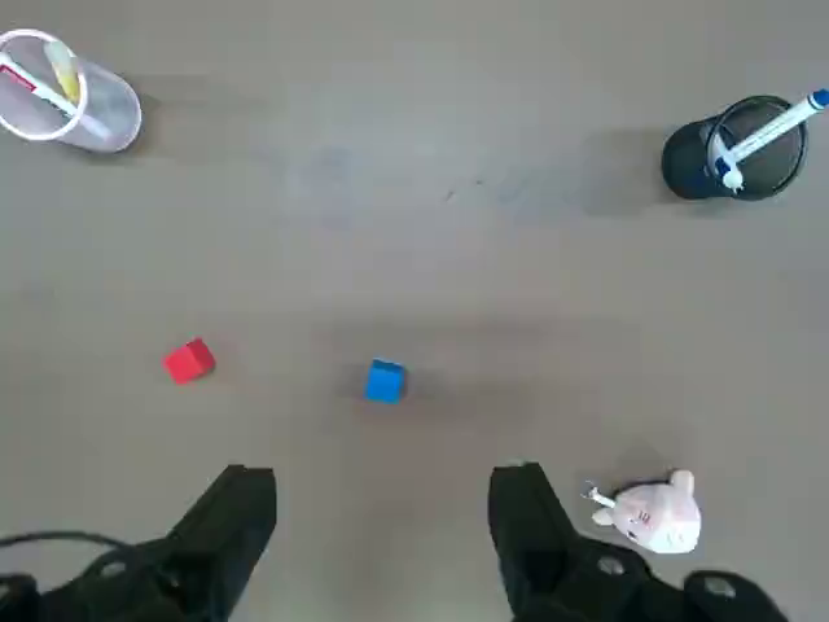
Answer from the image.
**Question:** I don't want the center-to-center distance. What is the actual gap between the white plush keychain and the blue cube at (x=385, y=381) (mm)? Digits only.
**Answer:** 250

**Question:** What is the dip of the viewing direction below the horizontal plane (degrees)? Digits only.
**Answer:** 80

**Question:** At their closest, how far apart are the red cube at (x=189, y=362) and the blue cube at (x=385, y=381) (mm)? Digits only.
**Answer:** 170

